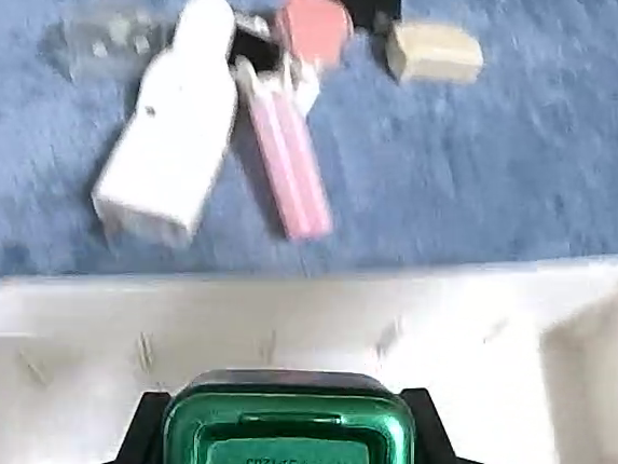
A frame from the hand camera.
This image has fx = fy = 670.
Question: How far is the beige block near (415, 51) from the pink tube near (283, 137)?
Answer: Approx. 11 cm.

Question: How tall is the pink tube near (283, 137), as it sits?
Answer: Approx. 4 cm.

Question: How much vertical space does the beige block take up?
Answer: Approx. 2 cm.

